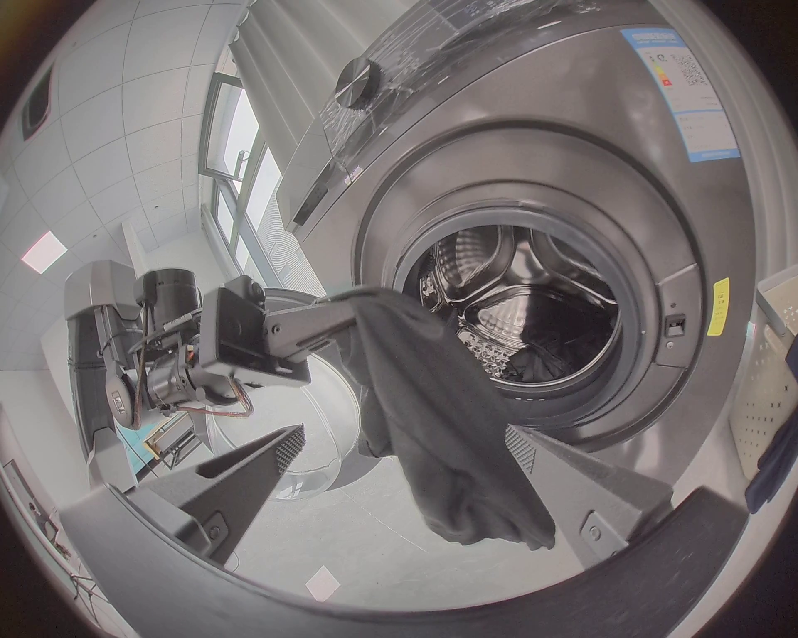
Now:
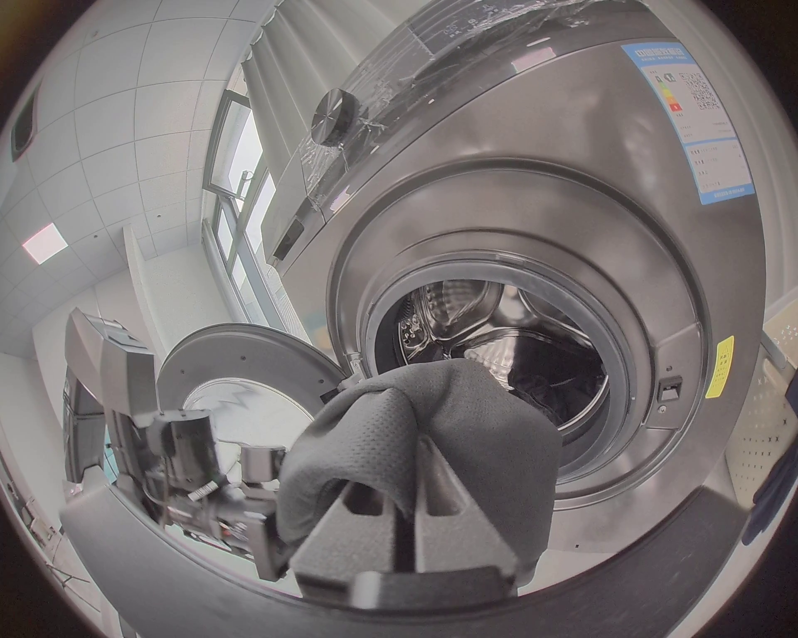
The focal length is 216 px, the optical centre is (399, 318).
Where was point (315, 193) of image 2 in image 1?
[341, 154]
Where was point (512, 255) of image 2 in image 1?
[531, 201]
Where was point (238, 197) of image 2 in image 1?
[236, 178]
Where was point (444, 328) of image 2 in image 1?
[457, 290]
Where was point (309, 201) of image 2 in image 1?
[334, 162]
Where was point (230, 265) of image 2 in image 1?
[233, 247]
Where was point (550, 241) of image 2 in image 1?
[563, 189]
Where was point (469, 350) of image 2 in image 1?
[482, 311]
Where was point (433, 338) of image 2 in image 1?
[447, 300]
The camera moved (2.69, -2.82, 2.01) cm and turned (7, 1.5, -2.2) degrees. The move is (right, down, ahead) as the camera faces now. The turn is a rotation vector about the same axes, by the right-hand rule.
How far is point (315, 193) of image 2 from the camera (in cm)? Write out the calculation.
Match in image 1: (341, 154)
Lens distortion: too large to triangulate
Depth ≈ 21.3 cm
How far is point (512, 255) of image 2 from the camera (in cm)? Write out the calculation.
Match in image 1: (531, 201)
Lens distortion: too large to triangulate
Depth ≈ 14.1 cm
